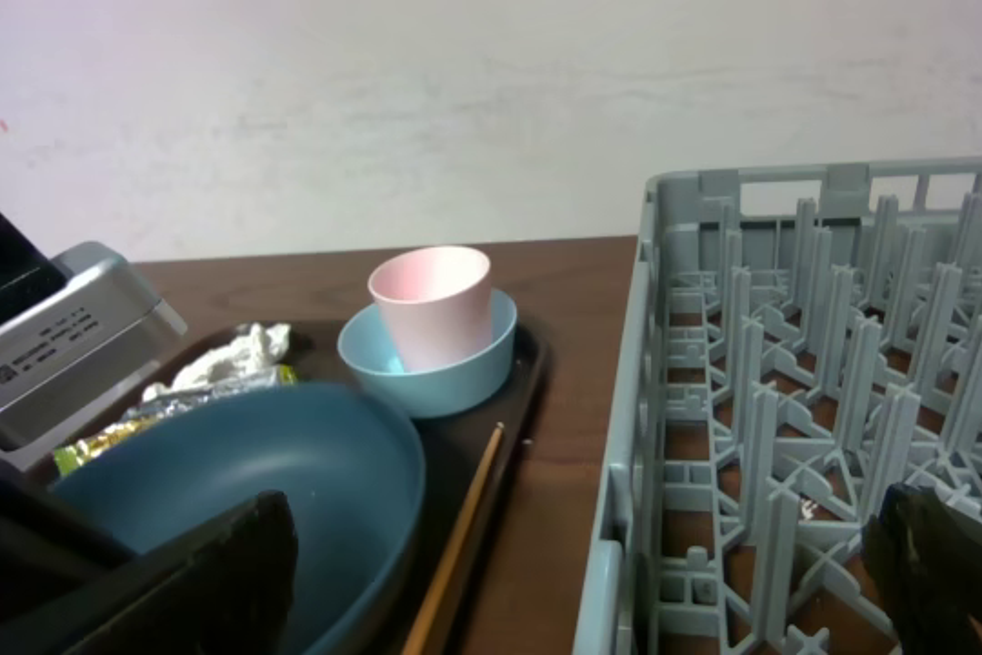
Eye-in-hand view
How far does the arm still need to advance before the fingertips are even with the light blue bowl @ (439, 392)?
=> Approx. 23.8 centimetres.
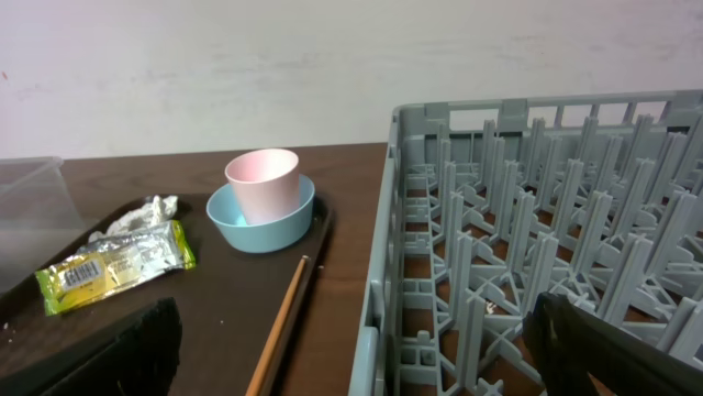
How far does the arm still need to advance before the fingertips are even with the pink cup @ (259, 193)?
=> Approx. 24.3 centimetres.
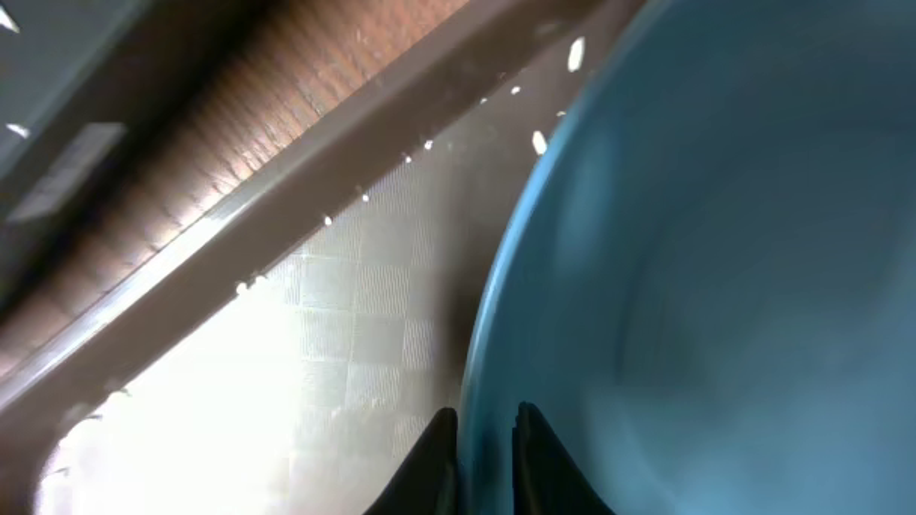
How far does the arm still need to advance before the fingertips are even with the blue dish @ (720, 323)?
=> Approx. 2.9 centimetres.
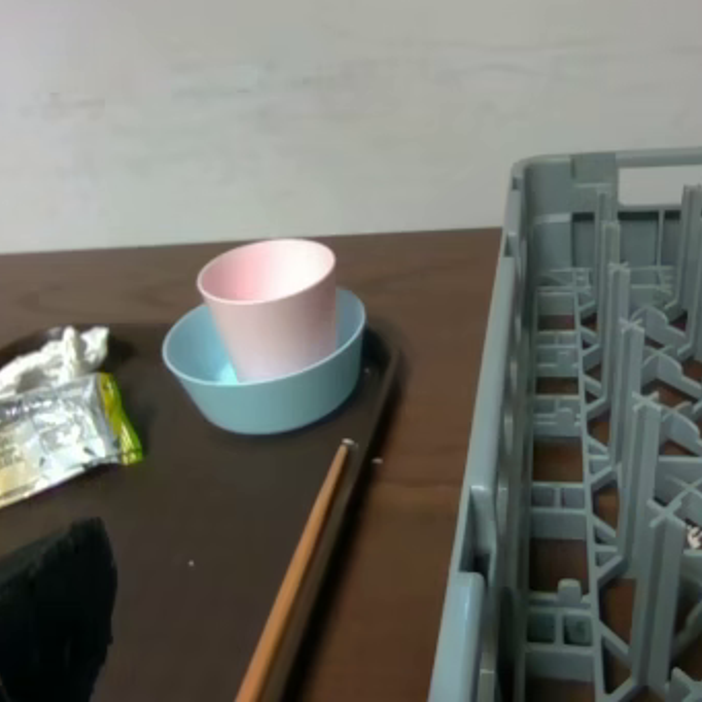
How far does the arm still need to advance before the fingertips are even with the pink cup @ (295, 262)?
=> Approx. 29.6 centimetres.
